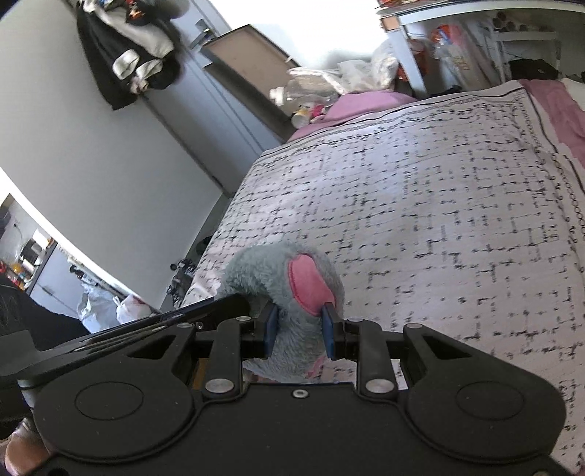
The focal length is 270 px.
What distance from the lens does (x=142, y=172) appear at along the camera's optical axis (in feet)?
4.372

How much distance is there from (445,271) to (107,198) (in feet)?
4.858

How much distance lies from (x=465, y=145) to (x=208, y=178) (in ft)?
5.417

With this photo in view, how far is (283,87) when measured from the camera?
79.9 centimetres

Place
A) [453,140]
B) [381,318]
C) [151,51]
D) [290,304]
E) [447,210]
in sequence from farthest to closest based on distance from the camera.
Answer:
1. [151,51]
2. [453,140]
3. [447,210]
4. [381,318]
5. [290,304]

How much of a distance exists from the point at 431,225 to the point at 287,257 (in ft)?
0.893

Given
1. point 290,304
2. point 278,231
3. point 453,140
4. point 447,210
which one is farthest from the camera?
point 278,231

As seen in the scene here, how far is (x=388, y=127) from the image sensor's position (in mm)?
547

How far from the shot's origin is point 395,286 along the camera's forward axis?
321 mm

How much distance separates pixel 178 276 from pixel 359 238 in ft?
4.089

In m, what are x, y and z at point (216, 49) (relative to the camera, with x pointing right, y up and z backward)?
(-0.283, 0.649, -0.728)

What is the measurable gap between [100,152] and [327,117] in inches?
47.03

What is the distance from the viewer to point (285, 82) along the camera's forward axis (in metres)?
0.924

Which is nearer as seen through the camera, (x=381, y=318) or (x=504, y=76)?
(x=381, y=318)

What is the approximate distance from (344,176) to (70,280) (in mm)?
2460

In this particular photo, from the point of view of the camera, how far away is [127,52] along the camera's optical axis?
0.814 metres

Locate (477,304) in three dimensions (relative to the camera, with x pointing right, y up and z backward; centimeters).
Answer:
(19.4, -6.9, -24.8)

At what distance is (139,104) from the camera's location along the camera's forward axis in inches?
50.68

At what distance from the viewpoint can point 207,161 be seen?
1.648 metres

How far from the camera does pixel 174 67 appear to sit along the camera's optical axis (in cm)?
106.8

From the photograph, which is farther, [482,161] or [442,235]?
[482,161]

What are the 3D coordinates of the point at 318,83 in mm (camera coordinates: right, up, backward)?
(59, 511, -779)

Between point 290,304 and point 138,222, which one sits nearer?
point 290,304
